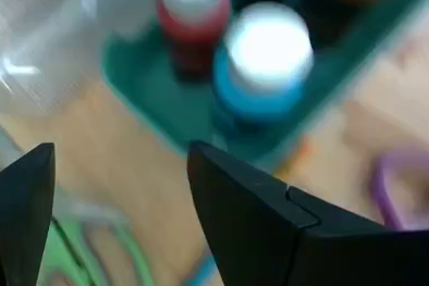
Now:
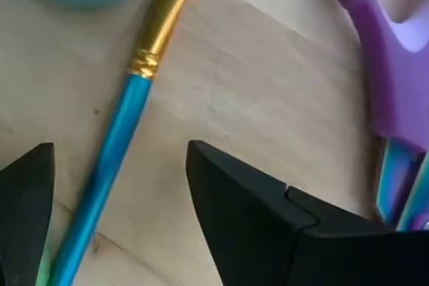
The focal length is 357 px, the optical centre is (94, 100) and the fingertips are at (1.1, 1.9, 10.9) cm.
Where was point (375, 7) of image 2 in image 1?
[387, 200]
